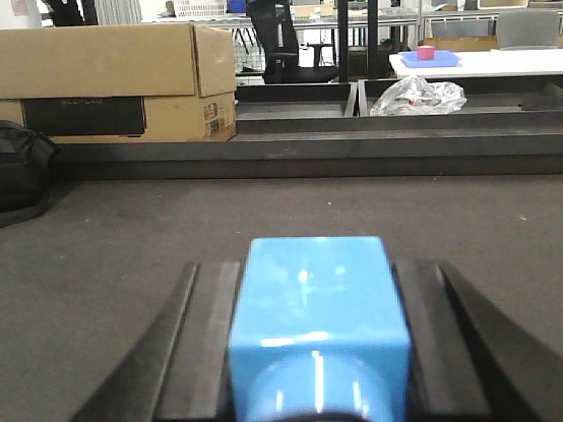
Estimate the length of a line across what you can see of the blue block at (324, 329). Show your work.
Actual size ~ 2.8 cm
Opposite edges: (232, 329), (407, 329)
Apparent size = 407 - 232 = 175 px
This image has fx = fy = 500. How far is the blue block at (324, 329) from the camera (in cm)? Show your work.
Distance = focal length * actual size / apparent size = 500 * 2.8 / 175 = 8.0 cm
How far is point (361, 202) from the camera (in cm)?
83.2
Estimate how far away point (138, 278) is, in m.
0.661
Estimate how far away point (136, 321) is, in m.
0.578
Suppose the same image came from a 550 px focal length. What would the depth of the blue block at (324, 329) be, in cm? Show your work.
Distance = focal length * actual size / apparent size = 550 * 2.8 / 175 = 8.8 cm
